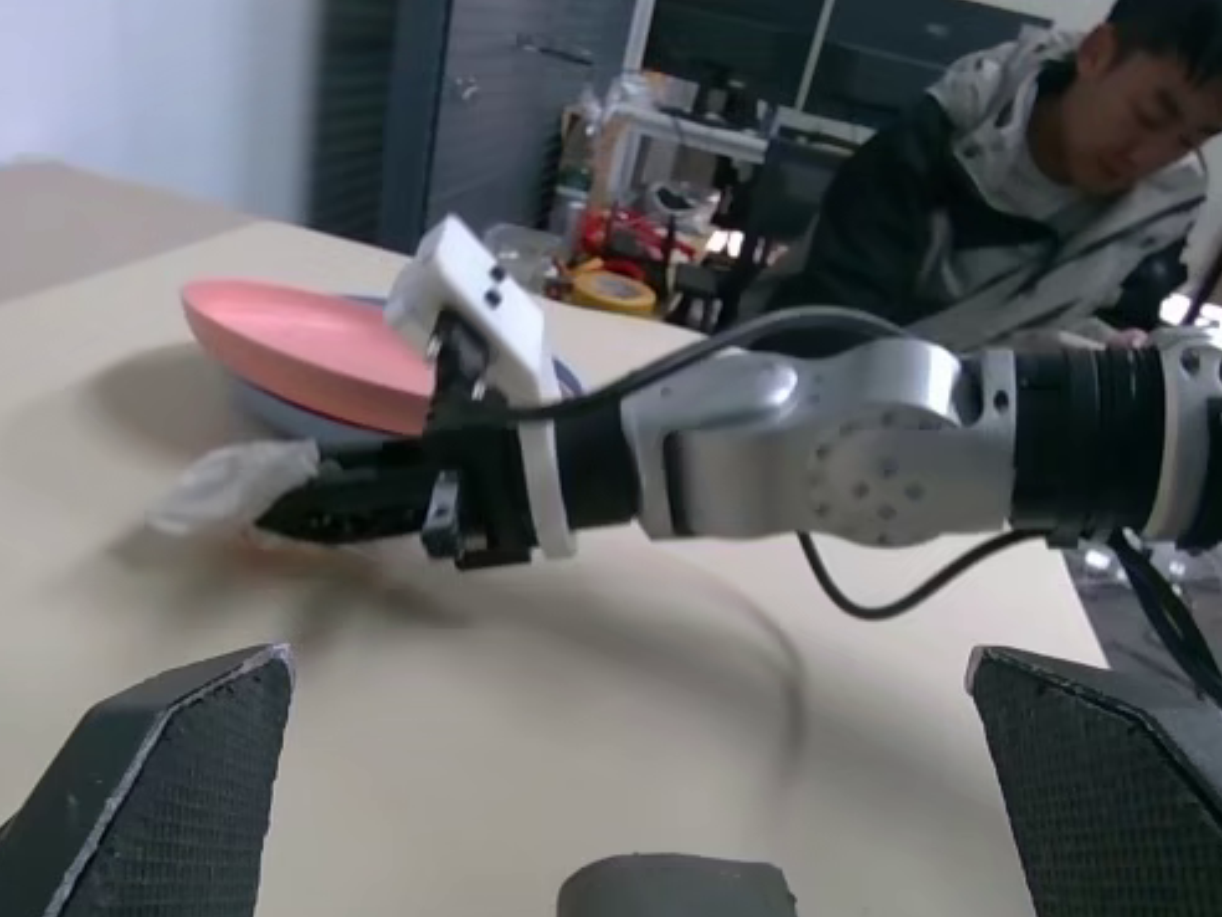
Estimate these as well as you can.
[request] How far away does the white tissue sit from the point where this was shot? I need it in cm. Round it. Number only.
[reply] 34
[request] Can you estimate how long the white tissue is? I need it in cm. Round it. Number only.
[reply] 5
